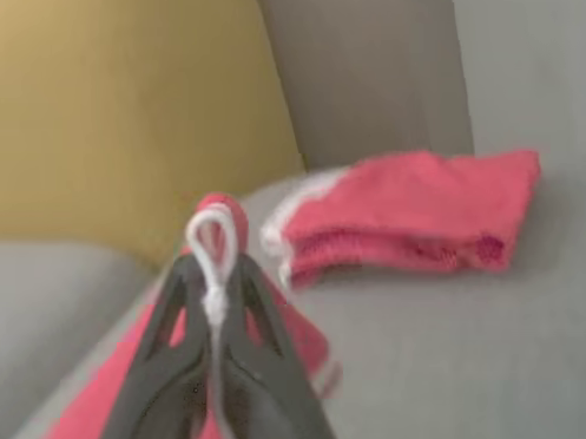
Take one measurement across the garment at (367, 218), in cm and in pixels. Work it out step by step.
Actual size ≈ 15.9 cm
Edges: (263, 227), (529, 205)
Size in pixels = √((529 − 263)² + (227 − 205)²) = 267 px
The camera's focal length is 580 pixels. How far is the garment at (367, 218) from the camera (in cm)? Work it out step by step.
Distance from the camera = focal length × actual size ÷ size in pixels = 580 × 15.9 ÷ 267 = 34.5 cm
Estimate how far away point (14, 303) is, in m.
0.595
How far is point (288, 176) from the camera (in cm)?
81.8
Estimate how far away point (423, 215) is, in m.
0.344
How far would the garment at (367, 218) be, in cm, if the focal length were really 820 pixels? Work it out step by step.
Distance from the camera = focal length × actual size ÷ size in pixels = 820 × 15.9 ÷ 267 = 48.8 cm
